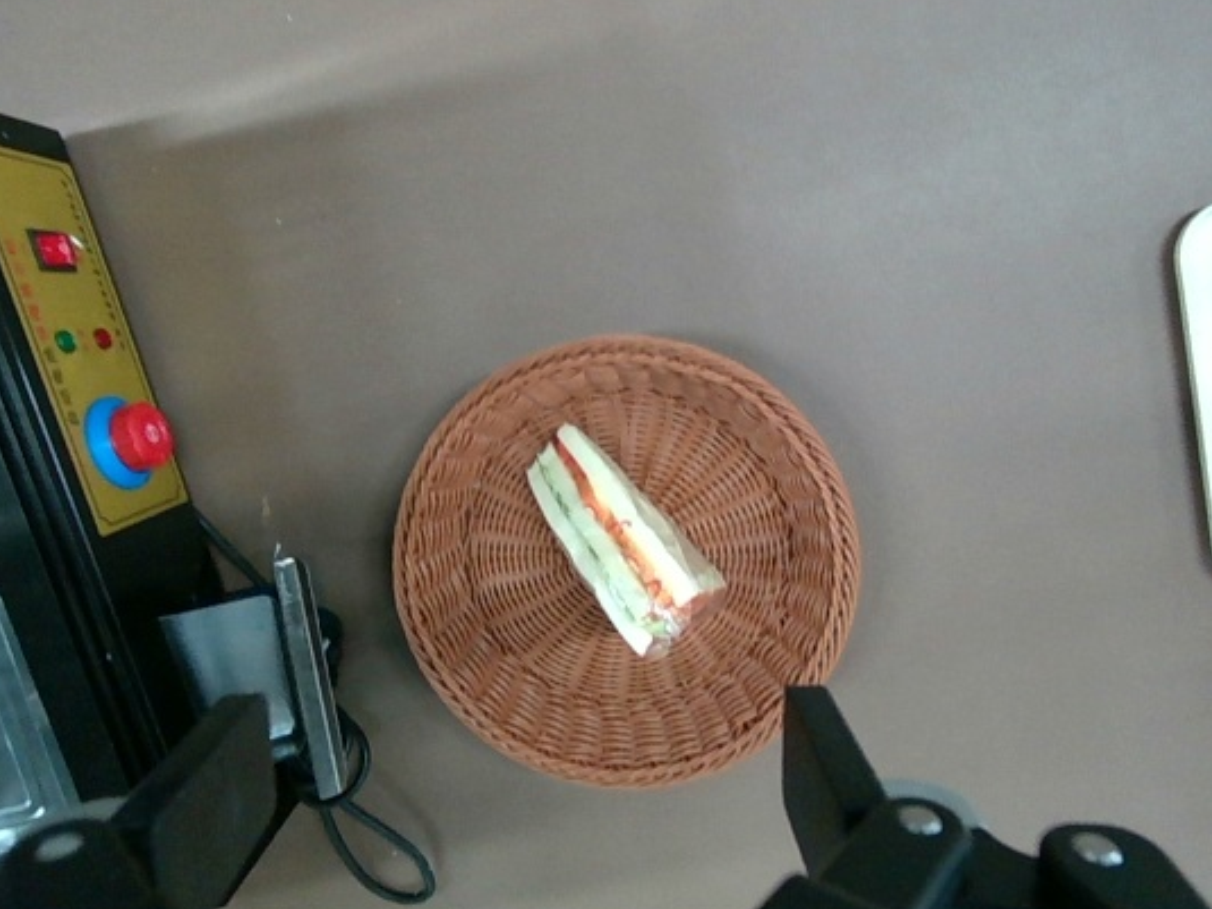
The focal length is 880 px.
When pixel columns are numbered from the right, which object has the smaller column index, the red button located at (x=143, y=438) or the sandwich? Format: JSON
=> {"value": "the sandwich"}
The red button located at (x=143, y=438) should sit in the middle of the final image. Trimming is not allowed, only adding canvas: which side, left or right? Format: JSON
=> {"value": "left"}
